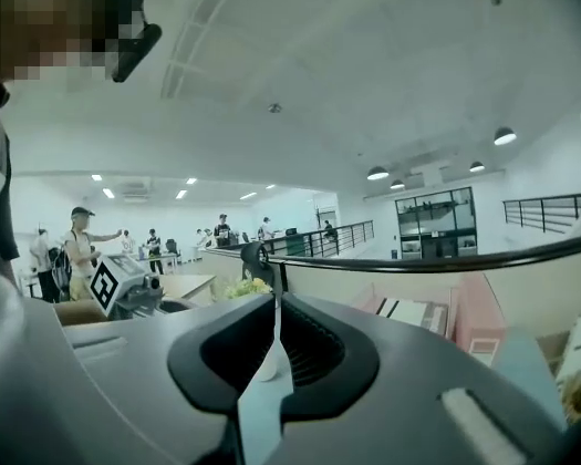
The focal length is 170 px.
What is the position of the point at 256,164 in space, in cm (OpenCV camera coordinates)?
(-64.7, -128.8, 295.4)

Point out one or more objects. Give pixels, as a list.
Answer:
- pink desk organizer (425, 314)

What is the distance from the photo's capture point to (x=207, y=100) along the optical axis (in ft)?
6.857

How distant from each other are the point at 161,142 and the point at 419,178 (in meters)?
7.297

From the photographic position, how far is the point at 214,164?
2.449 m

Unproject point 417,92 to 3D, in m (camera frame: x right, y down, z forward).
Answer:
(2.542, -2.609, 2.140)

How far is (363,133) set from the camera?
354.6 centimetres

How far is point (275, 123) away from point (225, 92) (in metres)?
1.181

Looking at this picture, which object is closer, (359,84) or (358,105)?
(359,84)

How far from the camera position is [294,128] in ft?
10.687

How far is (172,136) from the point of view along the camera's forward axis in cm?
190.3

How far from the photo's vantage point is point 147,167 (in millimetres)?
1761

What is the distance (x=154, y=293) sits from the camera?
21.5cm

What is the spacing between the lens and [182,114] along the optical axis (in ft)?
6.252

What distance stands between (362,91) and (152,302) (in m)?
3.709

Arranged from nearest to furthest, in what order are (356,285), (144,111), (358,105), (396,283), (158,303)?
1. (158,303)
2. (396,283)
3. (356,285)
4. (144,111)
5. (358,105)

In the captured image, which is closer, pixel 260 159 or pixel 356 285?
pixel 356 285

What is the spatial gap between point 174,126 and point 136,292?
2.828 meters
